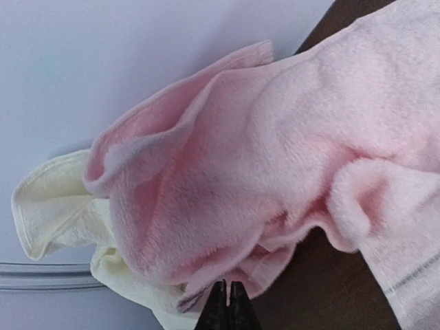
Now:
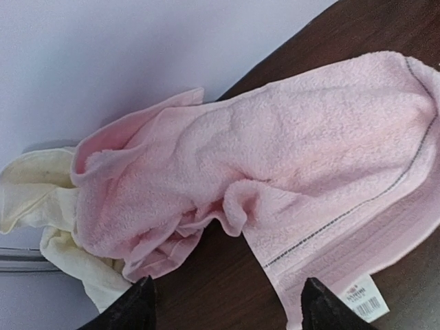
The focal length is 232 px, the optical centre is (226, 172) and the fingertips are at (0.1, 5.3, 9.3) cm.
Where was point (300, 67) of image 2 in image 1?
out of view
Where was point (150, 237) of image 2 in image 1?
[218, 259]
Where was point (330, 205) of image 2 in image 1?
out of view
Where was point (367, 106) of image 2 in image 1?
out of view
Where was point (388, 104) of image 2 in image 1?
out of view
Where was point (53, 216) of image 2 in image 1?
[94, 235]
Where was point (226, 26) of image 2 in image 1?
out of view
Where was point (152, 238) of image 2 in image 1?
[221, 260]
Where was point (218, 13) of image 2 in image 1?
out of view
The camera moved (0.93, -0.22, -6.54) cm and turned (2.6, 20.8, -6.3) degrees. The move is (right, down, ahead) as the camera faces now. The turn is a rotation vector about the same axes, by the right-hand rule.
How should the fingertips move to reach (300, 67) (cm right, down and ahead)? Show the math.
Match in image 1: out of view, so can't triangulate
Estimated depth: about 20.3 cm
Right of the camera: about 7.3 cm
Down from the camera: about -10.3 cm
From the fingertips = (right, down, depth) - fingertips = (7.3, -10.3, 20.3) - (0.1, 5.3, 9.3) = (7.2, -15.6, 11.0) cm
Would the fingertips close on that exact spot? no
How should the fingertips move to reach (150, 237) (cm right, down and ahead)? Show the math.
Match in image 1: (218, 259)
Lens distortion: small
Without the rotation = (218, 259) rotated by (-2.6, -20.8, 6.3) degrees = (116, 274)
Parallax in y = 274 - 237 = 37 px
Pixels from centre = 274 - 172 = 102 px
Depth = (focal length * move down - pixels from centre * move ahead) / parallax = (232 * (-0.22) - 102 * (-6.54)) / 37 = (-51.04 - (-667.08)) / 37 = 616.04 / 37 = 16.6 cm
Right of the camera: about -5.8 cm
Down from the camera: about 5.0 cm
From the fingertips = (right, down, depth) - fingertips = (-5.8, 5.0, 16.6) - (0.1, 5.3, 9.3) = (-5.9, -0.3, 7.3) cm
Would the fingertips close on that exact spot? no
